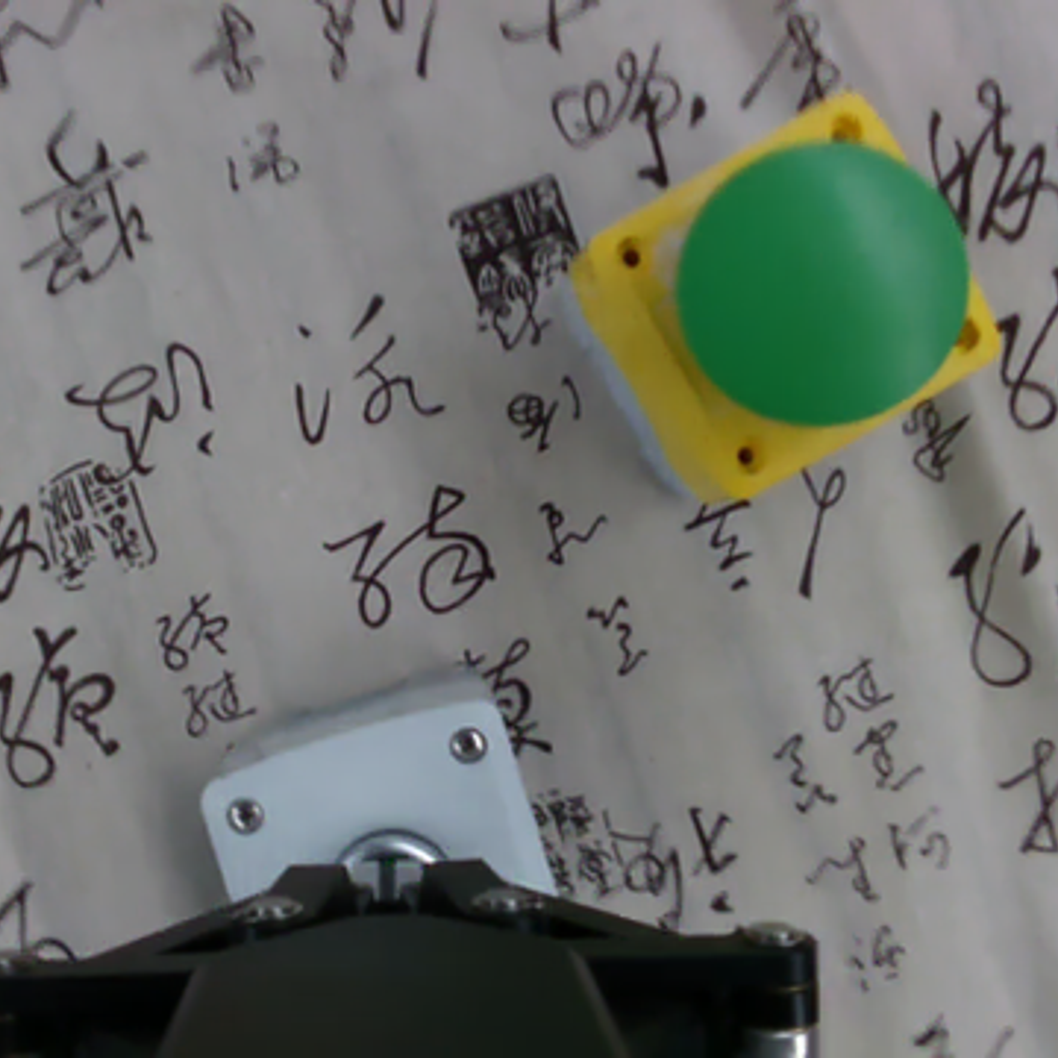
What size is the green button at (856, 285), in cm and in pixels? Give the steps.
Physical size ≈ 5.9 cm
Endpoints: (677, 285), (968, 285)
Size in the image = 968 − 677 = 291 px
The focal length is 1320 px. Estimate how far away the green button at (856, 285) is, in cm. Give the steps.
Distance = focal length × physical size ÷ size in the image = 1320 × 5.9 ÷ 291 = 26.8 cm
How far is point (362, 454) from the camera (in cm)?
36.1
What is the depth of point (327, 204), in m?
0.358
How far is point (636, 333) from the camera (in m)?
0.303
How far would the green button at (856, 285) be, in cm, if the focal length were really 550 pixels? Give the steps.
Distance = focal length × physical size ÷ size in the image = 550 × 5.9 ÷ 291 = 11.2 cm
